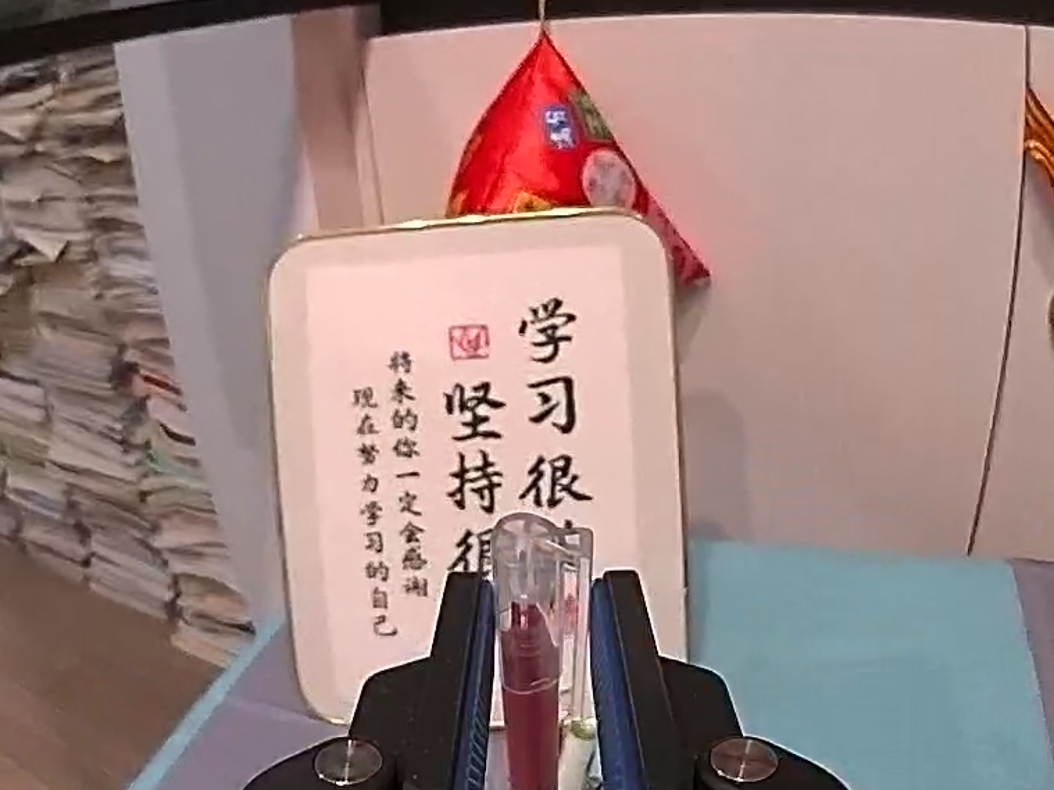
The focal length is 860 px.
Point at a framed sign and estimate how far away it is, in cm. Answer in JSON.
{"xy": [457, 375], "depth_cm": 39.1}
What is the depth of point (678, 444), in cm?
38.4
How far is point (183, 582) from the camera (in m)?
1.156
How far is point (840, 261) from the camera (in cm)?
59.2
